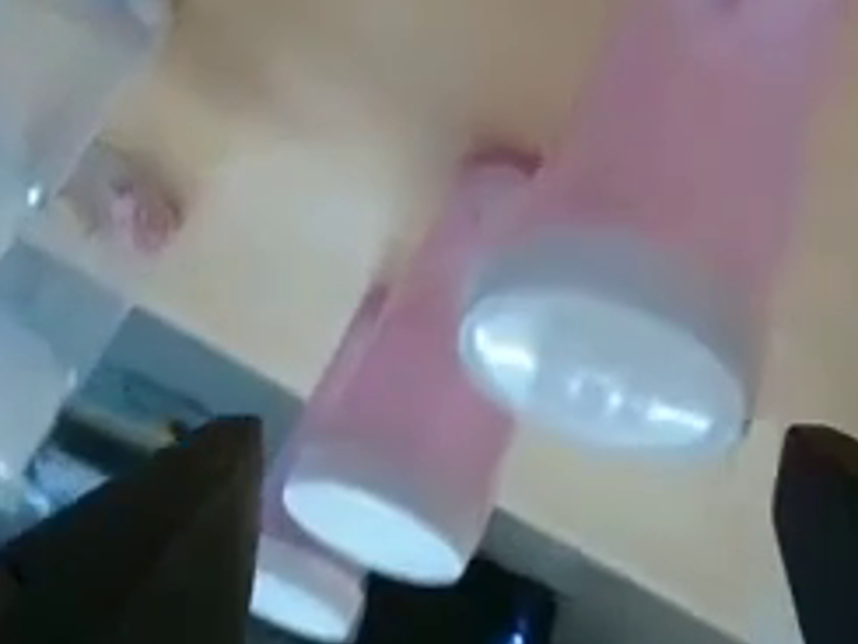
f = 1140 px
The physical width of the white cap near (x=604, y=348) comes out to 2.5cm.
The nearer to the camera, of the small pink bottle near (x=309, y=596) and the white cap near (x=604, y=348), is the white cap.
